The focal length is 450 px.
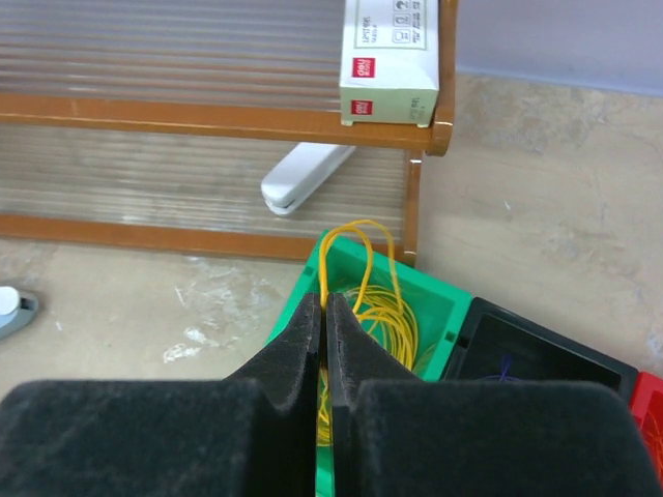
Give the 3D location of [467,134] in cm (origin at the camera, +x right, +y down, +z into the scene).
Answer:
(13.7, -11.5, 45.4)

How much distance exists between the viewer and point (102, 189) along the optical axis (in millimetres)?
447

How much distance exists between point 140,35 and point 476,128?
12.40 inches

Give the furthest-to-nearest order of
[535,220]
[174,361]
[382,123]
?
[535,220] → [174,361] → [382,123]

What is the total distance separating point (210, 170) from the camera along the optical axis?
45.0 cm

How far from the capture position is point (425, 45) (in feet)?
0.843

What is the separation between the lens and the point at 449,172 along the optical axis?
442mm

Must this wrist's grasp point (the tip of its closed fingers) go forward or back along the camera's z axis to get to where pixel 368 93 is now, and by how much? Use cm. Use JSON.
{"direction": "forward", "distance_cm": 10.5}

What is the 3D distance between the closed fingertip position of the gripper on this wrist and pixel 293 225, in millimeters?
284

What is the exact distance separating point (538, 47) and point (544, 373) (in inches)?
12.18

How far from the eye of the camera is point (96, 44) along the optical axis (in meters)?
0.343

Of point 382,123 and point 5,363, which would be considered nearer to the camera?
point 382,123

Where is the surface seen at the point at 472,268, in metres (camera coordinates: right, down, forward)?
(0.129, 0.019, 0.412)

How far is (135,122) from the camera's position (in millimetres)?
283

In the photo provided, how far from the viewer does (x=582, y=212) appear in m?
0.425

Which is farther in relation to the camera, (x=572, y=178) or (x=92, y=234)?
(x=572, y=178)

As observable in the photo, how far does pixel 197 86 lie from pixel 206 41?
34mm

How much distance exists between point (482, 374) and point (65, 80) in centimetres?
41.7

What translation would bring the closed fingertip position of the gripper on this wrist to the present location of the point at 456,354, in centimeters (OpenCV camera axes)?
(8.9, 5.6, 16.2)

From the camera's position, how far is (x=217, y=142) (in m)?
0.458

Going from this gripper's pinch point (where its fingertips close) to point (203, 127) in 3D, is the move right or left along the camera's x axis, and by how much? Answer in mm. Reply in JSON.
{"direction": "left", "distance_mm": 77}

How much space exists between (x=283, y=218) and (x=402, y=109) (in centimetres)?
19.6

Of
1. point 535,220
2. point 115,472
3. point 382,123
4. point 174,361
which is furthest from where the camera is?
point 535,220

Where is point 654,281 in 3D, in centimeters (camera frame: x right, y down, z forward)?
(29.2, 2.9, 40.4)

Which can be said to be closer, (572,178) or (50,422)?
(50,422)

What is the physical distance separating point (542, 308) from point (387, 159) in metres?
0.199

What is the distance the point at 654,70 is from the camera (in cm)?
44.4
